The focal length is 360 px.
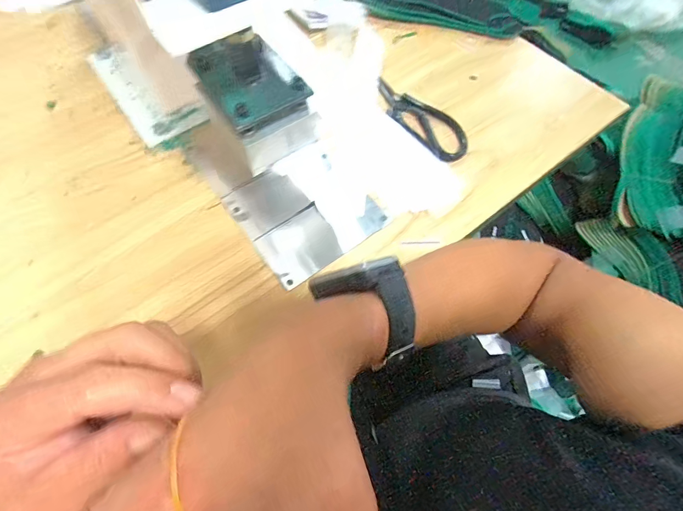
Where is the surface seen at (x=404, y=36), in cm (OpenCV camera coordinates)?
(9.8, -34.2, 56.3)

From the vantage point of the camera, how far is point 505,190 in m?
0.445

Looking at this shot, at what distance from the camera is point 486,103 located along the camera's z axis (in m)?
0.505

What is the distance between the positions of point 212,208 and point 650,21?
183.9cm

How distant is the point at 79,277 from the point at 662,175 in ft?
3.211

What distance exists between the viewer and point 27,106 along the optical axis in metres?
0.481

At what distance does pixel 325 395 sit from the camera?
0.440 ft

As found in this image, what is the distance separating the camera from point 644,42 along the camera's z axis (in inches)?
50.49

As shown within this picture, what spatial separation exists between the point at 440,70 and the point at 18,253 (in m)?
0.592

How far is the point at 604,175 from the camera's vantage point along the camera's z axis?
0.787 m

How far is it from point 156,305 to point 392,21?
536mm

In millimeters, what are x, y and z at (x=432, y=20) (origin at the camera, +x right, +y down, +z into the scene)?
(140, -363, 555)

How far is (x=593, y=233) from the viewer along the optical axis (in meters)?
0.831

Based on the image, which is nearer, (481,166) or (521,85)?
(481,166)

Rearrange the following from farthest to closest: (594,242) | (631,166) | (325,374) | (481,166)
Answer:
(594,242), (631,166), (481,166), (325,374)

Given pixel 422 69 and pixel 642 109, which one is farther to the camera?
pixel 642 109

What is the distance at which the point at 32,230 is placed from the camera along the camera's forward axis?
408mm

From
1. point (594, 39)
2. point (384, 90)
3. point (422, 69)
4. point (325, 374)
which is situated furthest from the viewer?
point (594, 39)

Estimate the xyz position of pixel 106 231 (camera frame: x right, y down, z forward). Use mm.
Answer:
(-268, -27, 411)

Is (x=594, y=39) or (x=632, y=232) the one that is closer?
(x=632, y=232)

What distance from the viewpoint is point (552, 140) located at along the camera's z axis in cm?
47.0

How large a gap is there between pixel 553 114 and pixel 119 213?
0.562m

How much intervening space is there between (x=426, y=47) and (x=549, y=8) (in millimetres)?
1283
